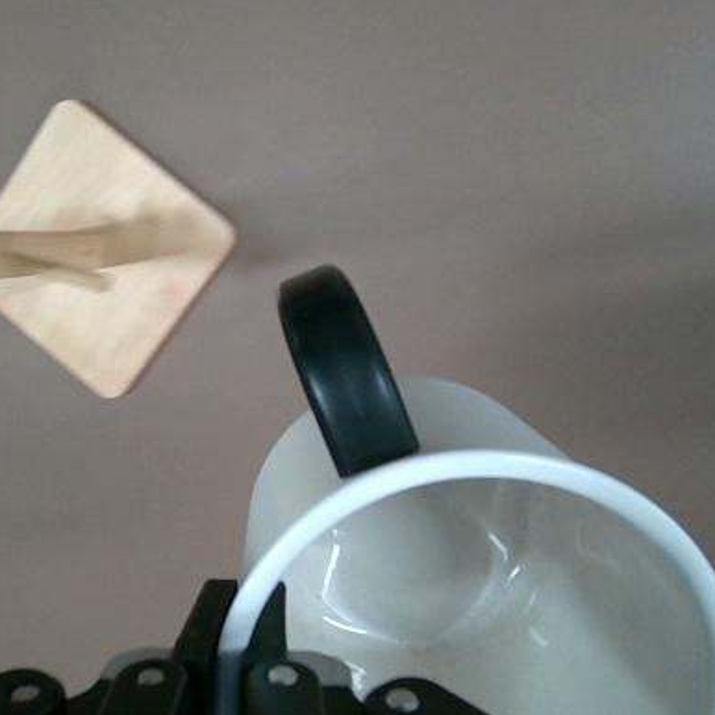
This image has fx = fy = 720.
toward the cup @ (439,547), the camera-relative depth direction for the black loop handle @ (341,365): farther
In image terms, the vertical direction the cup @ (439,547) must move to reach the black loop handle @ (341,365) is up.
